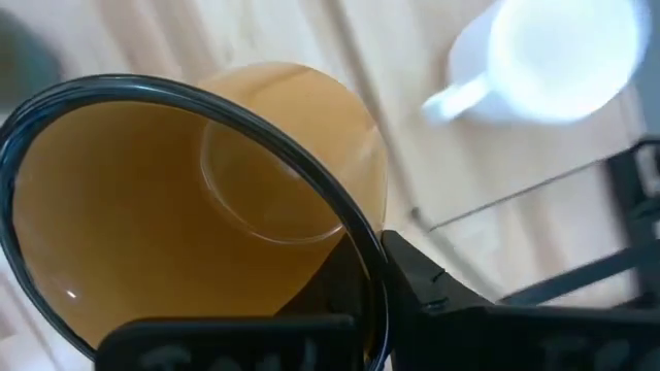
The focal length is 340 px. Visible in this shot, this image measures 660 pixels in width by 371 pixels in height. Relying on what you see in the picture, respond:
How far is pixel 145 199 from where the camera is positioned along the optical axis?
0.466 feet

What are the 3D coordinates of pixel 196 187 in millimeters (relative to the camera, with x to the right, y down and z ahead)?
(-63, 0, 158)

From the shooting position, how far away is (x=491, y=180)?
0.292m

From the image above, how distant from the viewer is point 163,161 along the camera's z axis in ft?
0.473

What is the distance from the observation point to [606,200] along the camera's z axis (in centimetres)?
34.1

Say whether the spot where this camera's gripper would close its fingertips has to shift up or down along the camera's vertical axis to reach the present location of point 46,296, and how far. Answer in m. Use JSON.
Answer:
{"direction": "down", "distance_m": 0.020}

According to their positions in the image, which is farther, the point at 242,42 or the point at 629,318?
the point at 242,42

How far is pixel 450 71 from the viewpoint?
27.9 centimetres

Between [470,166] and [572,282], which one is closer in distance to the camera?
[470,166]

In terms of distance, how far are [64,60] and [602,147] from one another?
50.0cm

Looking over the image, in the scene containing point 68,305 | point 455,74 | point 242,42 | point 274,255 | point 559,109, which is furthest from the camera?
point 242,42

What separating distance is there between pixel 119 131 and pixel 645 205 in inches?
17.62

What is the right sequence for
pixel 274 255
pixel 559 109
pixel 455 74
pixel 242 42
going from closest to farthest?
pixel 274 255
pixel 559 109
pixel 455 74
pixel 242 42

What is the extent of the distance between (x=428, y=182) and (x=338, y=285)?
0.782ft

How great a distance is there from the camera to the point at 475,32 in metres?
0.230

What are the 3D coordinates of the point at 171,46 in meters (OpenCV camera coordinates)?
(-0.151, -0.133, 0.315)

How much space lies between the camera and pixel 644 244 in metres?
0.344

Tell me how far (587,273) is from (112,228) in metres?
0.428

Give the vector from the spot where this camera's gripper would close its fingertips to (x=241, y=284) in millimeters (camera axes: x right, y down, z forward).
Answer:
(-50, 24, 37)

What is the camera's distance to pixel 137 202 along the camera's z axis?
14.0 centimetres

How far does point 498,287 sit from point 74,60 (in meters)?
0.479

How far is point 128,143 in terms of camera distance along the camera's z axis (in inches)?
5.07

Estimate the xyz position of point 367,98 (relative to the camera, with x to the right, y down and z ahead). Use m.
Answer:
(0.036, -0.086, 0.325)

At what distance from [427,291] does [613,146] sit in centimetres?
32.7

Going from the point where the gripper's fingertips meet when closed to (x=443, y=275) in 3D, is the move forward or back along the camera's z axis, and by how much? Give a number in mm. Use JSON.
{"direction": "back", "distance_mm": 35}

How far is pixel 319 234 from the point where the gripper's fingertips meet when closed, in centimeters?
5.5
